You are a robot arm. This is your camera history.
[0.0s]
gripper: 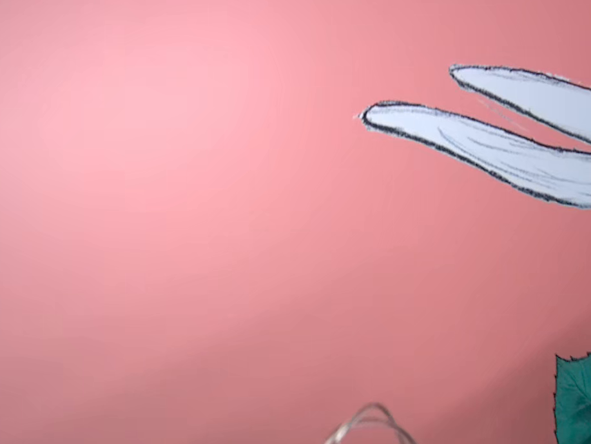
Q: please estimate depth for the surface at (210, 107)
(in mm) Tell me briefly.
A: The surface at (210, 107) sits about 300 mm away.
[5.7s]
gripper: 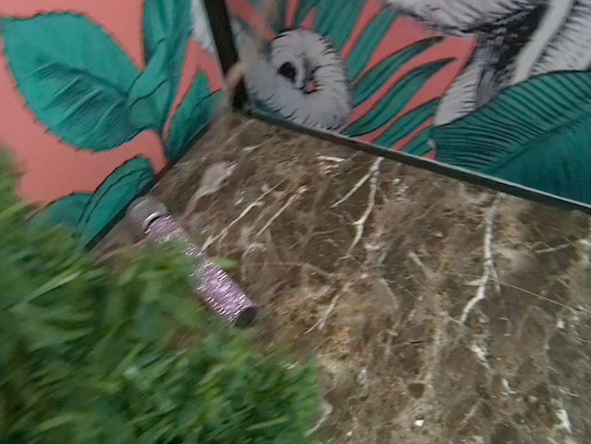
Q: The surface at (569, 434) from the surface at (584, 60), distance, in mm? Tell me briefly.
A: ~376 mm
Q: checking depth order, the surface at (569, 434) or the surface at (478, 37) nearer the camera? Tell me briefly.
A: The surface at (569, 434), I think.
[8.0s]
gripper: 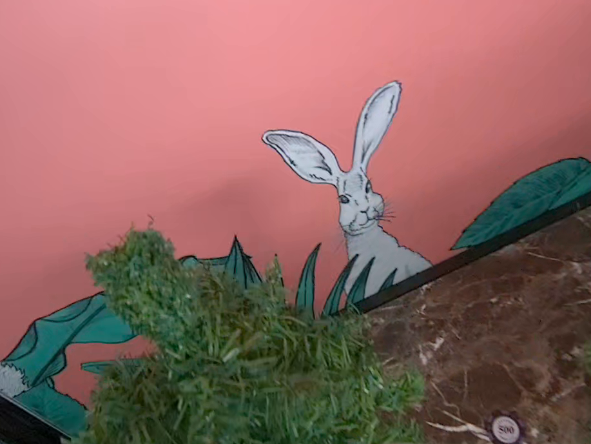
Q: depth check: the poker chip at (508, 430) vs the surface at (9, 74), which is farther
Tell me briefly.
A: The poker chip at (508, 430) sits farther back.
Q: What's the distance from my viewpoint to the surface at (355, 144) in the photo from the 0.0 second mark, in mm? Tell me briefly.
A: About 339 mm.
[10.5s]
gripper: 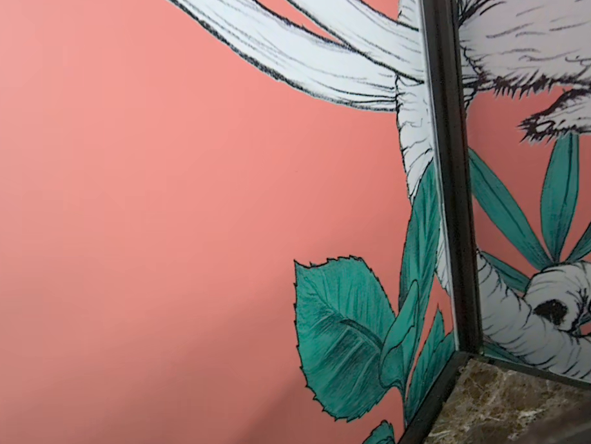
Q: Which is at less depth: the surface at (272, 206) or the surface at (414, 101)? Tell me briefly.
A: The surface at (272, 206) is nearer.
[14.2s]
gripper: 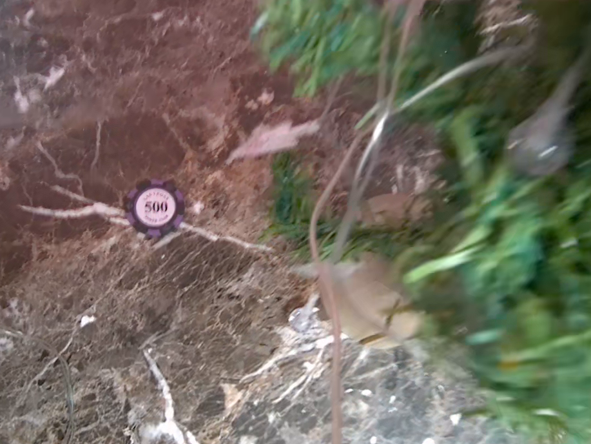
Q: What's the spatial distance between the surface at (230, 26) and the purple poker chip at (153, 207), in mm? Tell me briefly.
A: 174 mm or so.
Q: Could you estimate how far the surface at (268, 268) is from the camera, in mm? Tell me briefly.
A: Maybe 318 mm.
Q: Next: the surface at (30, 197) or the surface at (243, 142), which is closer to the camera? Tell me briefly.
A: Closer: the surface at (30, 197)
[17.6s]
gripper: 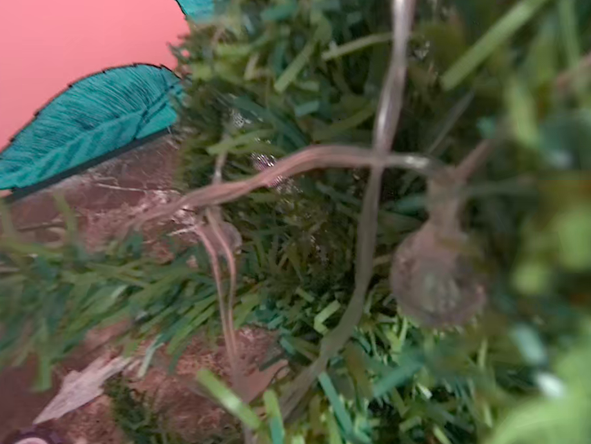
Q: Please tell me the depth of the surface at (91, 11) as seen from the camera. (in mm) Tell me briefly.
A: Maybe 432 mm.
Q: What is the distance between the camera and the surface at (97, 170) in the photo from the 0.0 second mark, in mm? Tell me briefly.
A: That's 277 mm.
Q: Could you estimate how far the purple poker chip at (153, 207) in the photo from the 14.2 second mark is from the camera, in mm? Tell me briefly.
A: The depth is 315 mm.
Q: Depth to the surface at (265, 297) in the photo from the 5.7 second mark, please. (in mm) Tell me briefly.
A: Estimated at 529 mm.
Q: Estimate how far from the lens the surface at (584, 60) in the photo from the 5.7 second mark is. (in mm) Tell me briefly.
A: Approximately 478 mm.
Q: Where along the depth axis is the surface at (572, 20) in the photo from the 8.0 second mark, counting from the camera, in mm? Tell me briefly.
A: 498 mm or so.
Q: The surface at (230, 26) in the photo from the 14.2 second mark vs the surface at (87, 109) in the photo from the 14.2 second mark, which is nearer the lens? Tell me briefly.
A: I'd say the surface at (87, 109) in the photo from the 14.2 second mark.
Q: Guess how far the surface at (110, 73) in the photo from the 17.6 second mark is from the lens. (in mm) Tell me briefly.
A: 475 mm.
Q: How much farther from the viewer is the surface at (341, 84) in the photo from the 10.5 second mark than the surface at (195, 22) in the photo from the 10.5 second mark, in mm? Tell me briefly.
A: Something like 118 mm.
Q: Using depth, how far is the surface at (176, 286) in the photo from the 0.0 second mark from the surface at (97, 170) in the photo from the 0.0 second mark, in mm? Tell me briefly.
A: Estimated: 84 mm.
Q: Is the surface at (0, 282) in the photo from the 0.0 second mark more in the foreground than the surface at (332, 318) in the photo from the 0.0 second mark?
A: Yes.
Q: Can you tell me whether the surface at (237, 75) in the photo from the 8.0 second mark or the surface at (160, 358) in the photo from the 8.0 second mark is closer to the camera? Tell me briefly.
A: That would be the surface at (160, 358) in the photo from the 8.0 second mark.
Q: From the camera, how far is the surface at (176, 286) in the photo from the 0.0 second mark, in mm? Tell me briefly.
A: About 295 mm.
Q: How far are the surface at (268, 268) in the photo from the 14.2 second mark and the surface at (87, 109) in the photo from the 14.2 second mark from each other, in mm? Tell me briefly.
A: My estimate is 174 mm.
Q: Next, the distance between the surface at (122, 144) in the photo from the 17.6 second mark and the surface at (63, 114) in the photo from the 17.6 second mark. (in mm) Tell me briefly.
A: About 77 mm.
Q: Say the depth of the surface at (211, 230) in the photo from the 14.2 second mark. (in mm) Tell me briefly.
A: 320 mm, roughly.
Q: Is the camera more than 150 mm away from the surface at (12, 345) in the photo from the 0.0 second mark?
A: Yes.
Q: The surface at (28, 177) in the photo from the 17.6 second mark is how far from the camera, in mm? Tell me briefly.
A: Looks like 463 mm.
